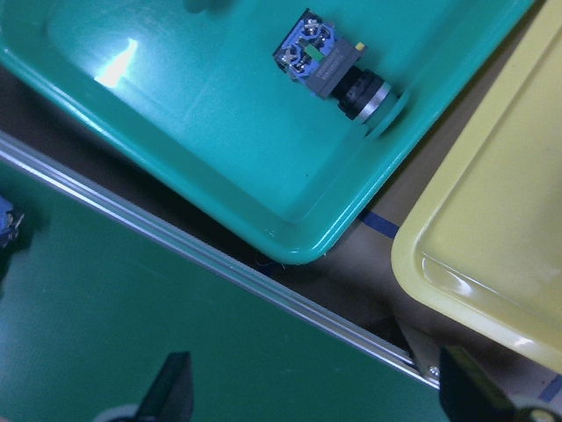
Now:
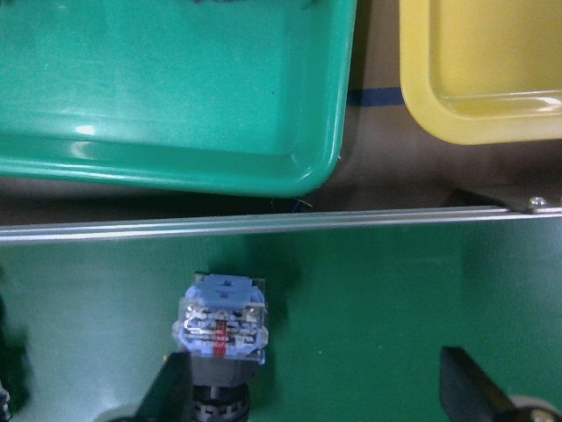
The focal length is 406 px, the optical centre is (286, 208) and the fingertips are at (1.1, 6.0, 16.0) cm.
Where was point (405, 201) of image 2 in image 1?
[352, 304]
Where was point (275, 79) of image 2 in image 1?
[314, 167]
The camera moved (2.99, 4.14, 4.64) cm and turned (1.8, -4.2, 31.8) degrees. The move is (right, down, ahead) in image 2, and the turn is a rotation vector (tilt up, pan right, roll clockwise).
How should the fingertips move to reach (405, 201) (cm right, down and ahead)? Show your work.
Same point in image 1: (352, 304)
Lens distortion: small
Corrected for the turn = (352, 304) rotated by (-1.8, 4.2, -31.8) degrees = (428, 260)
Shift in y = 260 − 201 = 59 px
Pixels from centre = 260 − 208 = 52 px
Depth = (focal length × move down − pixels from centre × move ahead) / shift = (406 × 4.14 − 52 × 4.64) / 59 = (1680.84 − 241.28) / 59 = 1439.56 / 59 = 24.4 cm
Right of the camera = (x − centre x) × depth / focal length = (405 − 286) × 24.4 / 406 = 7.2 cm
Down from the camera = (y − centre y) × depth / focal length = (201 − 208) × 24.4 / 406 = -0.4 cm
From the fingertips = (right, down, depth) − fingertips = (7.2, -0.4, 24.4) − (1.1, 6.0, 16.0) = (6.1, -6.4, 8.4) cm
If I closed now, would that point be between the fingertips? no
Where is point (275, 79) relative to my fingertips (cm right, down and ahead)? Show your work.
Same point in image 1: (314, 167)
Lens distortion: small
Corrected for the turn = (314, 167) rotated by (-1.8, 4.2, -31.8) degrees = (320, 162)
Shift in y = 162 − 79 = 83 px
Pixels from centre = 162 − 208 = -46 px
Depth = (focal length × move down − pixels from centre × move ahead) / shift = (406 × 4.14 − (-46) × 4.64) / 83 = (1680.84 − (-213.44)) / 83 = 1894.28 / 83 = 22.8 cm
Right of the camera = (x − centre x) × depth / focal length = (275 − 286) × 22.8 / 406 = -0.6 cm
Down from the camera = (y − centre y) × depth / focal length = (79 − 208) × 22.8 / 406 = -7.2 cm
From the fingertips = (right, down, depth) − fingertips = (-0.6, -7.2, 22.8) − (1.1, 6.0, 16.0) = (-1.7, -13.2, 6.8) cm
If I closed now, would that point be between the fingertips? no
